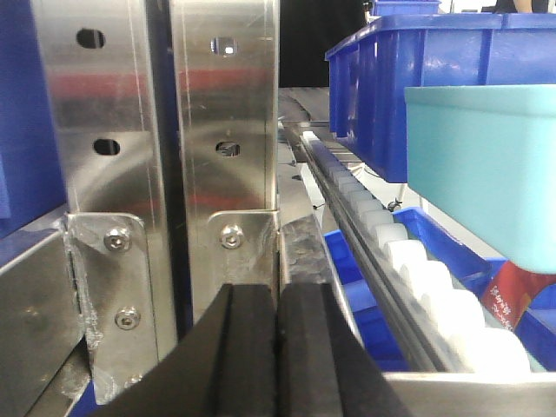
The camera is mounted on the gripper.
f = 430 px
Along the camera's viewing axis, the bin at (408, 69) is 17.4 inches out.
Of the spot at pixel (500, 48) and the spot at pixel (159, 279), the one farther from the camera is the spot at pixel (500, 48).
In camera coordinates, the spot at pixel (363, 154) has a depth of 22.8 inches.
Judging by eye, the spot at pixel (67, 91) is 8.5 inches from the camera.
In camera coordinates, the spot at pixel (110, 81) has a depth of 8.1 inches.
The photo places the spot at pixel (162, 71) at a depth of 8.9 inches.
